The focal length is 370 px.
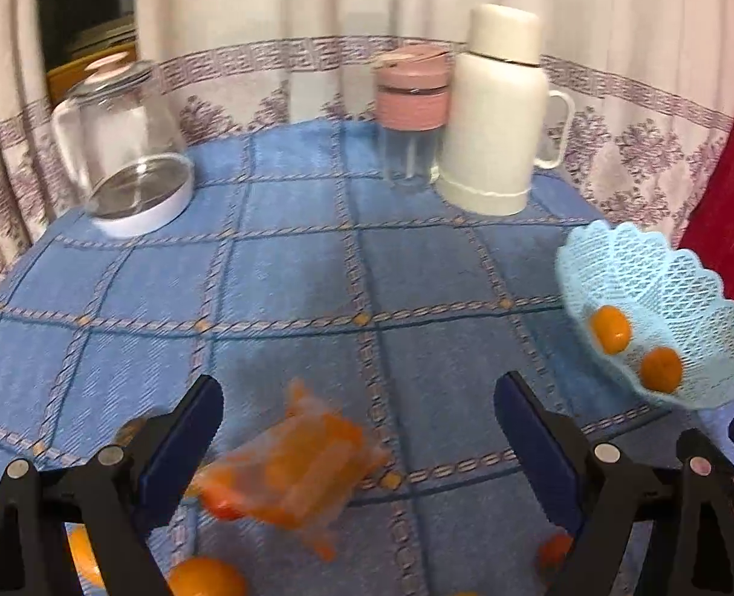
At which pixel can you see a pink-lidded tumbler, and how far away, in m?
(411, 112), 0.360 m

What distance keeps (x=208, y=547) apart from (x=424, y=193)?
42.1cm

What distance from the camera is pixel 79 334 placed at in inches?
9.92

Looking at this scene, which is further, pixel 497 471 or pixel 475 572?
pixel 497 471

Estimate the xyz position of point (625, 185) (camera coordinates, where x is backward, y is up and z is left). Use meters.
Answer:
(-0.648, 0.237, -0.574)

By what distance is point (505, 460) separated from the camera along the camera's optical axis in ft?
0.673

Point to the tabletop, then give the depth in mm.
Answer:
(302, 287), 311 mm

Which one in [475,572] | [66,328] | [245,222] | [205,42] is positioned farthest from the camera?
[205,42]

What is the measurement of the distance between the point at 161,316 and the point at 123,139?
0.306m

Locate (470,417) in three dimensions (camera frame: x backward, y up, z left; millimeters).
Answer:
(-229, -79, -67)

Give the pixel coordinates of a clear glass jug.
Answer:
[127,148]

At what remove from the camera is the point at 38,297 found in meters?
0.266

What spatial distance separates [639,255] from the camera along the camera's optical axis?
307 millimetres

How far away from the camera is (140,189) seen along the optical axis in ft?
1.265

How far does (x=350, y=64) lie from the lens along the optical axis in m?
0.488

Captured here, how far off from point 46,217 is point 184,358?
1.758ft

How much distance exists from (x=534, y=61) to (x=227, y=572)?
1.608ft

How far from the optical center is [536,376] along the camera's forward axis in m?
0.251

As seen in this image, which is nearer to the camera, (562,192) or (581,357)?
(581,357)

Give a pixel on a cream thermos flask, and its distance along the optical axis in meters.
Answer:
(496,112), 0.343 meters

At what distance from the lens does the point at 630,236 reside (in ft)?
1.002
